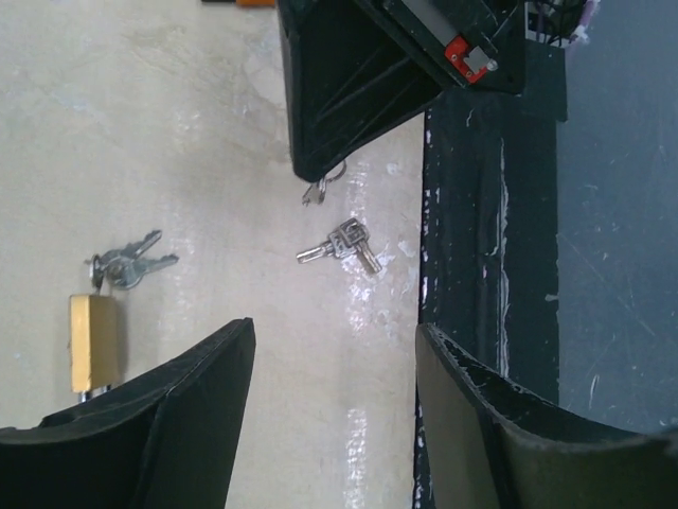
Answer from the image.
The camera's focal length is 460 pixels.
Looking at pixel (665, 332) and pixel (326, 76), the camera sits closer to pixel (326, 76).
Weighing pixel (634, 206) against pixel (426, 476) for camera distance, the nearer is pixel (426, 476).
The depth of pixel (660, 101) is 0.395 m.
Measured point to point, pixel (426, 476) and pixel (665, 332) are 0.236 m apart.
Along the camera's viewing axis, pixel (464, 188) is 0.336 m out.
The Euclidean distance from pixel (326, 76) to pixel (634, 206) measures 0.322 m.
